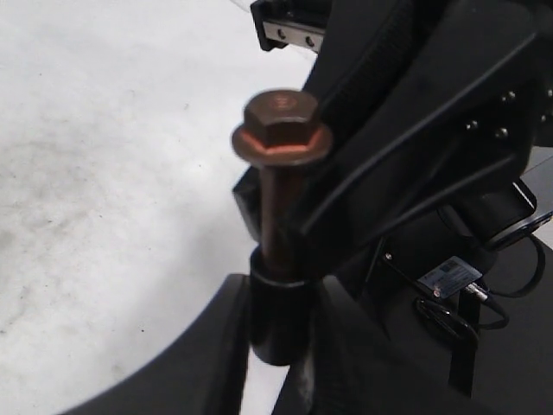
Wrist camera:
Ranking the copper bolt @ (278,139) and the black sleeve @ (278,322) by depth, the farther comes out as the black sleeve.
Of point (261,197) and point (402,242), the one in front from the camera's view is point (261,197).
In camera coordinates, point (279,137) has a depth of 8 cm.
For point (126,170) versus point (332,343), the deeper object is point (126,170).
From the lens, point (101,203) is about 39 cm away.
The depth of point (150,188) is 42 cm.
